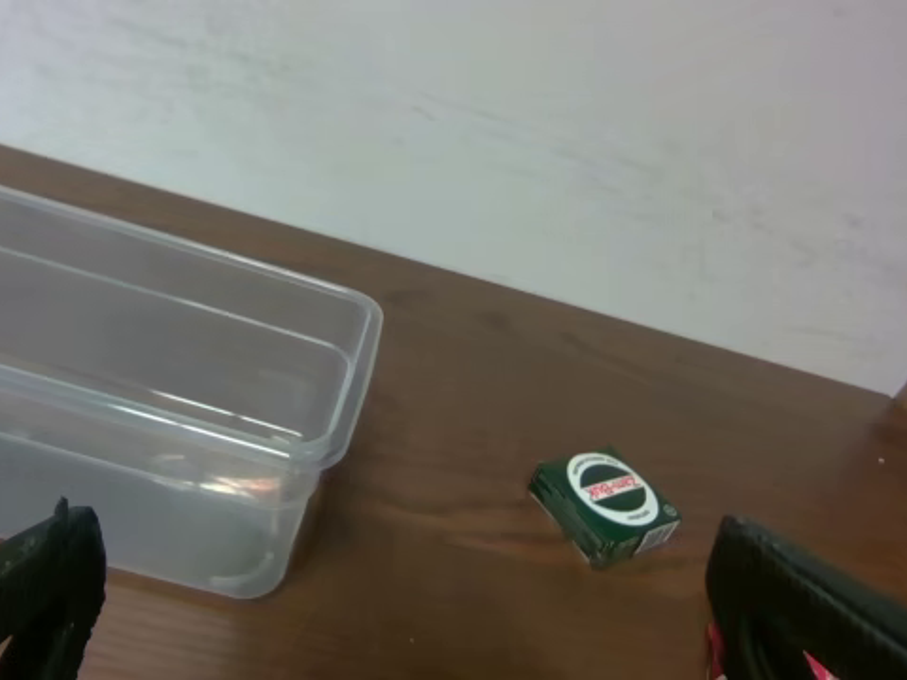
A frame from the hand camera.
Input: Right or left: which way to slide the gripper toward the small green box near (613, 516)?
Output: Right.
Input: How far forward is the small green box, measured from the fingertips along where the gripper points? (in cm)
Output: 19.3 cm.
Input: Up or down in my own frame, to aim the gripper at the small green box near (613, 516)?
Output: Down.
